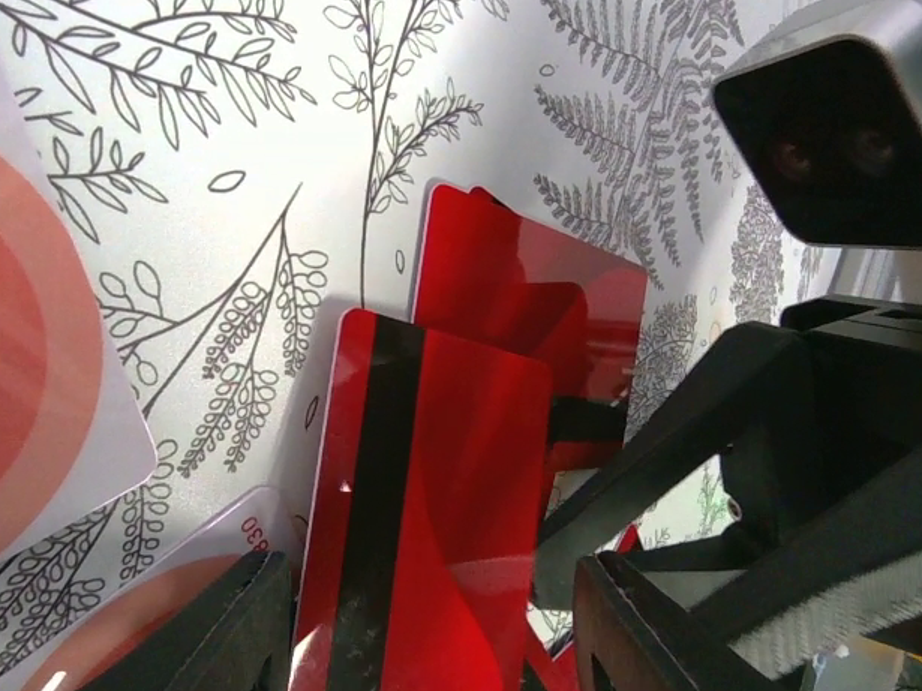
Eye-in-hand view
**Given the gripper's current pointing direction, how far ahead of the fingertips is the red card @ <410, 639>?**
Moving straight along its axis, the tool tip reaches the level of the red card @ <410, 639> after 12 millimetres.

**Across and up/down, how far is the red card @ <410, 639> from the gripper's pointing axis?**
To center the red card @ <410, 639> on the tool axis, the gripper moves 5 millimetres to the left and 24 millimetres down.

